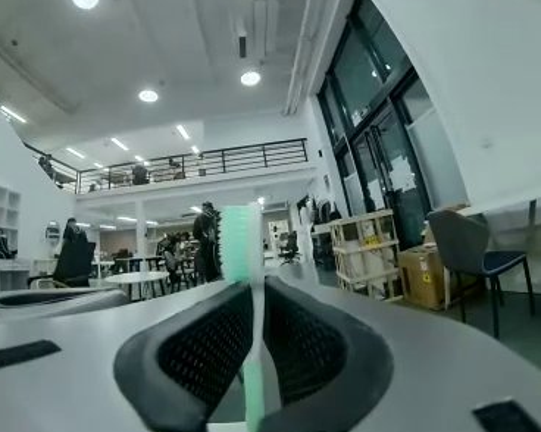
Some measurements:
The picture puts the surface at (234, 5) at a depth of 3.0 m.
Of the surface at (456, 141) and the surface at (318, 209), the camera is closer to the surface at (456, 141).
Along the camera's viewing axis, the surface at (366, 190) is 4.1 m out.
